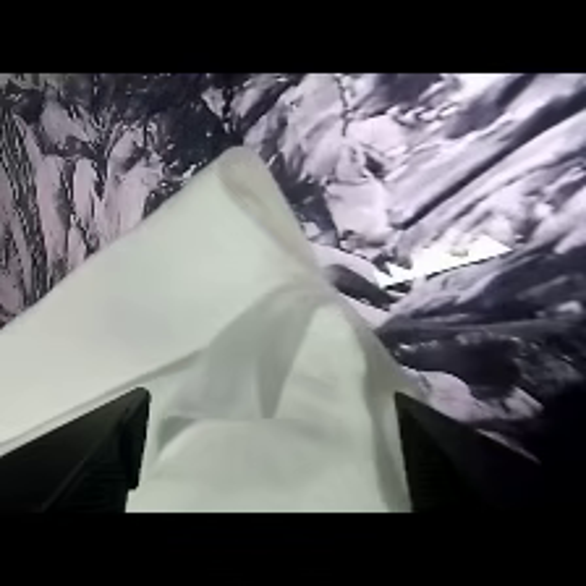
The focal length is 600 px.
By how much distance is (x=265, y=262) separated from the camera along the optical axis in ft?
0.73

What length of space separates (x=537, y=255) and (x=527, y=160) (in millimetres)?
27

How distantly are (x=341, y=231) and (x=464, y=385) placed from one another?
66mm

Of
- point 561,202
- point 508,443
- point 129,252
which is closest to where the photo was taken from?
point 561,202

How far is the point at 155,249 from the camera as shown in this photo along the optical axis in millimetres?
249

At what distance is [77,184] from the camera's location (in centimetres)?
25.5

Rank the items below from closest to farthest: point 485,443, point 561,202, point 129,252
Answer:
point 485,443, point 561,202, point 129,252

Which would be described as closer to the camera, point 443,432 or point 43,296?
point 443,432

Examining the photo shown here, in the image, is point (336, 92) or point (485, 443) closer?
point (485, 443)

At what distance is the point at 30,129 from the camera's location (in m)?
0.26

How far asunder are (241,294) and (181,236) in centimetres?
3.3

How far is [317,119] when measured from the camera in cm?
18.5

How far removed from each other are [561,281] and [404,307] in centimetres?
4.8

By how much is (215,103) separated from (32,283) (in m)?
0.15

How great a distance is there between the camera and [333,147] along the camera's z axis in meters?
0.19

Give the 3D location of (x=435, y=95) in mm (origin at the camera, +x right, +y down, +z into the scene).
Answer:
(49, -63, 164)

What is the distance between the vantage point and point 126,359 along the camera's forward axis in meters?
0.29

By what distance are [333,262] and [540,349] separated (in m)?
0.07

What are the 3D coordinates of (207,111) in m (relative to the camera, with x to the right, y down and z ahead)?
(-0.016, -0.073, 0.204)

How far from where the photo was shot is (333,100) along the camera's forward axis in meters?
0.18

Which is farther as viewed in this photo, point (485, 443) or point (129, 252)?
point (129, 252)

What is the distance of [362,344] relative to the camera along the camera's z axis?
21.5 centimetres

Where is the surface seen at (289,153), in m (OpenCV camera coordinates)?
(0.011, -0.056, 0.196)
